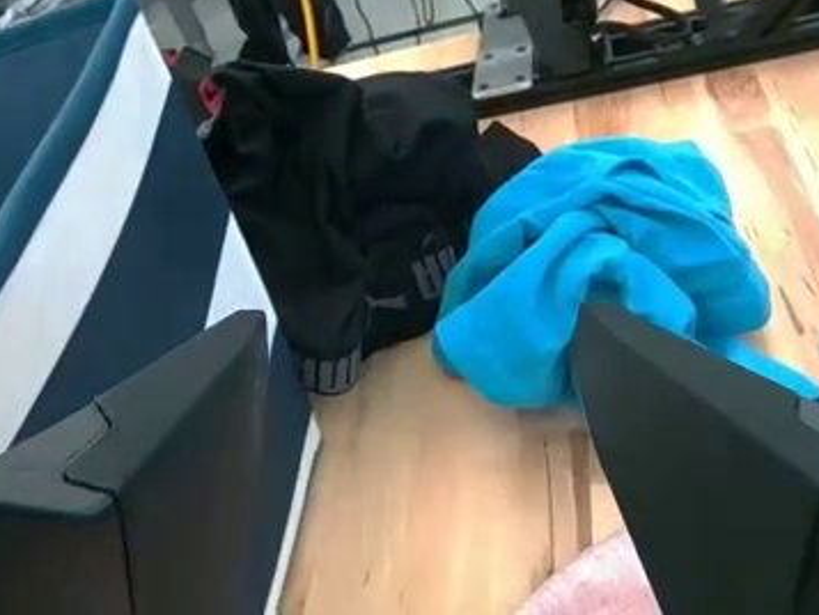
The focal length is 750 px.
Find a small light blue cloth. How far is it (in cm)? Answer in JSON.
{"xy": [602, 226], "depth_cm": 34.0}
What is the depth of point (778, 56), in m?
0.558
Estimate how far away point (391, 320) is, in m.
0.450
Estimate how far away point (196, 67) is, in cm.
223.2
